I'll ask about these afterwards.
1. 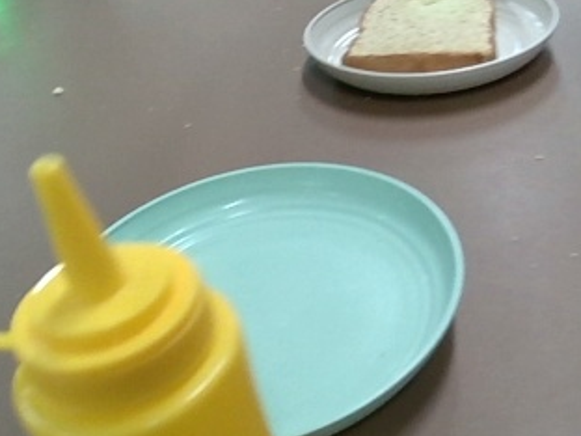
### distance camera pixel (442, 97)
Around 52 centimetres

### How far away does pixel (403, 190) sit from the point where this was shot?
Around 38 centimetres

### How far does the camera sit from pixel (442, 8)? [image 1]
Around 59 centimetres

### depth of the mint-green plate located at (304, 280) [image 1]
Around 37 centimetres

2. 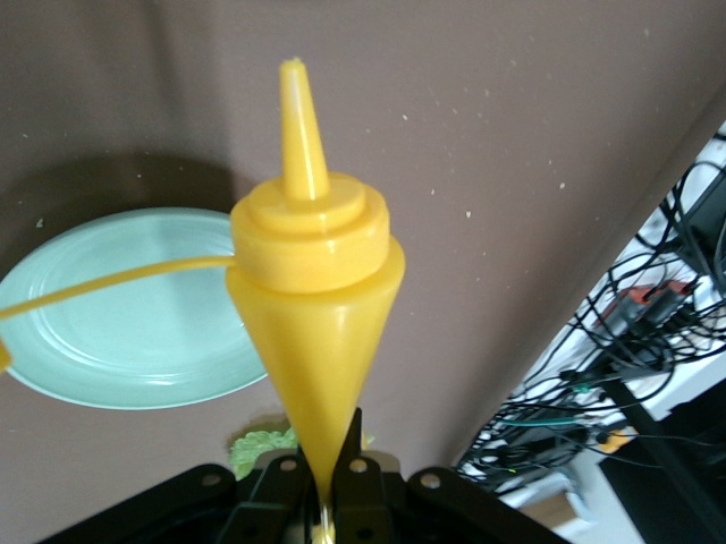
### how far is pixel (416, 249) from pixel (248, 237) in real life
Around 28 centimetres

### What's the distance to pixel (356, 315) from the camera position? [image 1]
Around 34 centimetres

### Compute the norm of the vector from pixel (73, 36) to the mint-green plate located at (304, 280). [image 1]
Around 49 centimetres

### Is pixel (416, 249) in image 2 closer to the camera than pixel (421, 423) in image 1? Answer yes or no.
No

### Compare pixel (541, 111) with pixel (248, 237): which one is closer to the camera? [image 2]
Pixel (248, 237)

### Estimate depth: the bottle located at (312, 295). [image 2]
Around 9 centimetres

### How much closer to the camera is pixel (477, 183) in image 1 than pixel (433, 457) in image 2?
43 centimetres

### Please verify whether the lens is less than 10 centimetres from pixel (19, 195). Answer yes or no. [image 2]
No

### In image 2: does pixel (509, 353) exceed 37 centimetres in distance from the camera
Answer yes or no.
Yes

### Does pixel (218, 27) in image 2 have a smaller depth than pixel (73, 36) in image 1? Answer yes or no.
Yes

